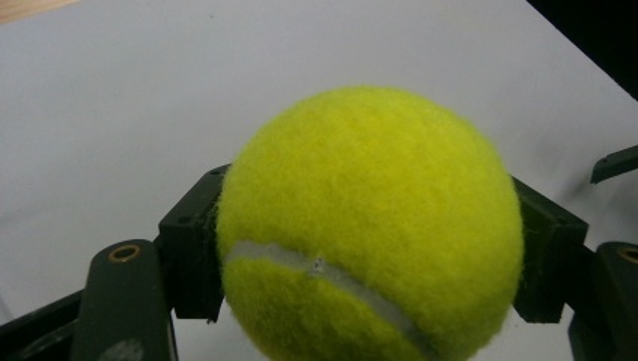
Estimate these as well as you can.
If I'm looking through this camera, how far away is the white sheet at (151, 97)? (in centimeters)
Roughly 22.3 cm from the viewpoint.
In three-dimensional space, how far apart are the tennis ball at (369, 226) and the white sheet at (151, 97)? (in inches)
I get 8.8 in.
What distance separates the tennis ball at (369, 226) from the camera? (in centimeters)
About 4.8 cm from the camera.
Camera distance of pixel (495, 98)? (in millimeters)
Looks like 325 mm.
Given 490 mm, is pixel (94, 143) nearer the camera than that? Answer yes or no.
Yes.
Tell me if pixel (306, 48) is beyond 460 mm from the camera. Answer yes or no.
No.
